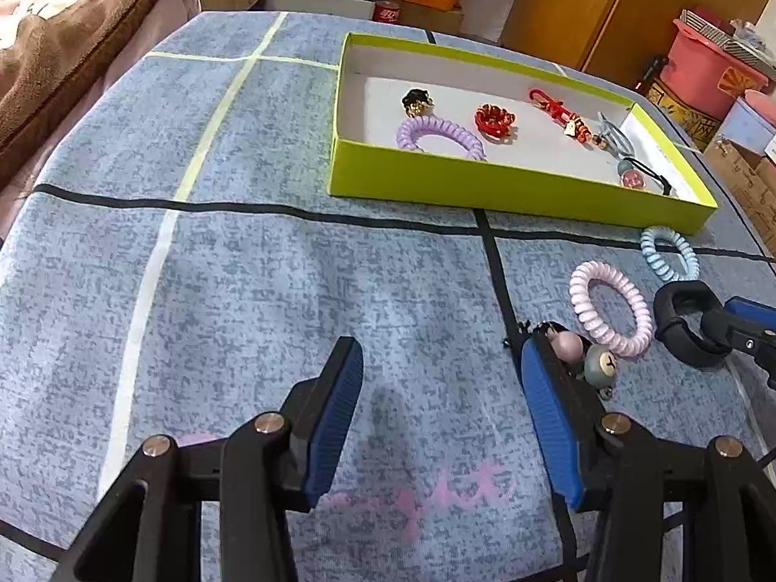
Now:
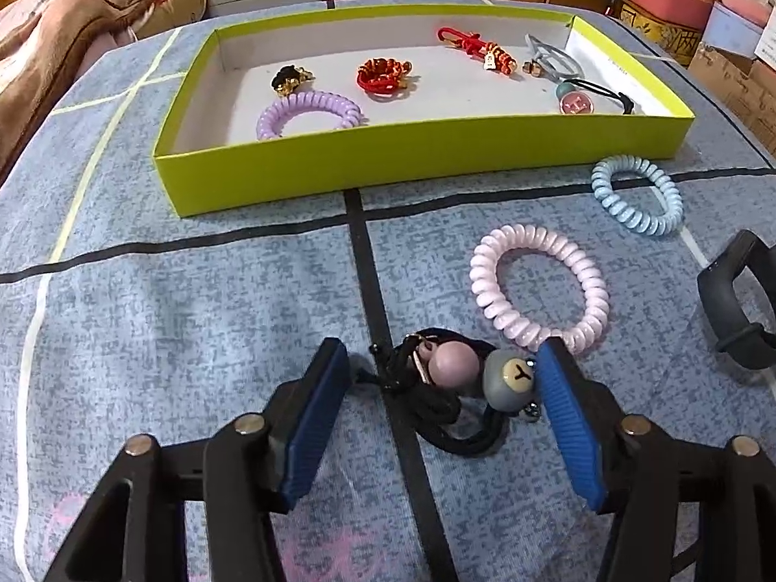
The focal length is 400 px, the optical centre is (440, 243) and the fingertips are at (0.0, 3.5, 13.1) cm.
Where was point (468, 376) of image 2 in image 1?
[579, 357]
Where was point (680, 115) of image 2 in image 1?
[706, 203]
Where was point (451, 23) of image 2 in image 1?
[541, 87]
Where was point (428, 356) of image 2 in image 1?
[553, 337]
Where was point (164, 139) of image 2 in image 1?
[337, 123]
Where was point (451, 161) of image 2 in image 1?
[549, 205]
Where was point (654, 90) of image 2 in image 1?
[688, 179]
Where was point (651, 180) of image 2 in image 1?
[679, 249]
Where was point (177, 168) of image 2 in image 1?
[350, 153]
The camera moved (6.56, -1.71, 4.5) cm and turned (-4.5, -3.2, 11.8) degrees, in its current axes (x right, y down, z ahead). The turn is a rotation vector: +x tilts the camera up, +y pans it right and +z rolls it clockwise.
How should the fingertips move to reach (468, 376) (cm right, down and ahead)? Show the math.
Same point in image 1: (579, 357)
Lens distortion: too large to triangulate
Estimated depth: about 11.2 cm
Right of the camera: about 0.8 cm
Down from the camera: about 3.9 cm
From the fingertips = (right, down, depth) - fingertips = (0.8, 3.9, 11.2) - (0.0, 3.5, 13.1) = (0.8, 0.4, -1.9) cm
Would the fingertips close on that exact spot? yes
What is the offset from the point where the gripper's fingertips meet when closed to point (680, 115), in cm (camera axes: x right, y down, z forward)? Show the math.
Same point in image 1: (706, 203)
Lens distortion: too large to triangulate
Estimated depth: about 20.1 cm
Right of the camera: about 14.5 cm
Down from the camera: about -7.7 cm
From the fingertips = (right, down, depth) - fingertips = (14.5, -7.7, 20.1) - (0.0, 3.5, 13.1) = (14.5, -11.2, 7.0) cm
Would the fingertips close on that exact spot? no
